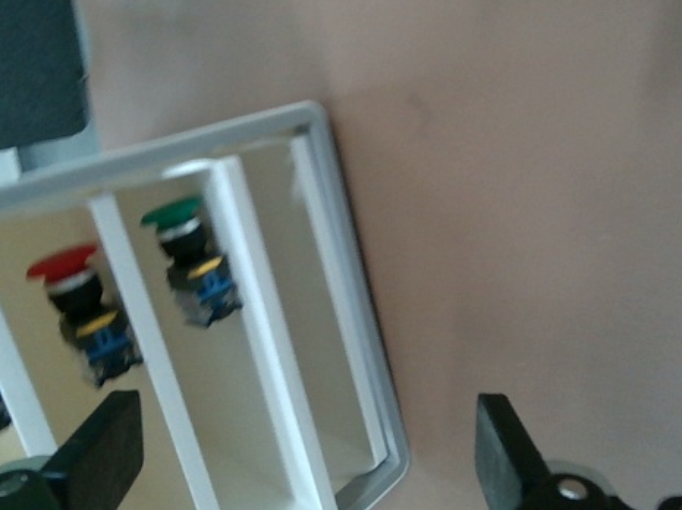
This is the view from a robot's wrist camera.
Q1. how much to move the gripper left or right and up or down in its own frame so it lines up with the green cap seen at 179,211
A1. Left 3.5 inches, up 1.8 inches.

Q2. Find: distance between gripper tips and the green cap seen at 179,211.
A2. 8.3 inches.

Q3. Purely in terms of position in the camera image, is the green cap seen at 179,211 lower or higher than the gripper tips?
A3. Higher.

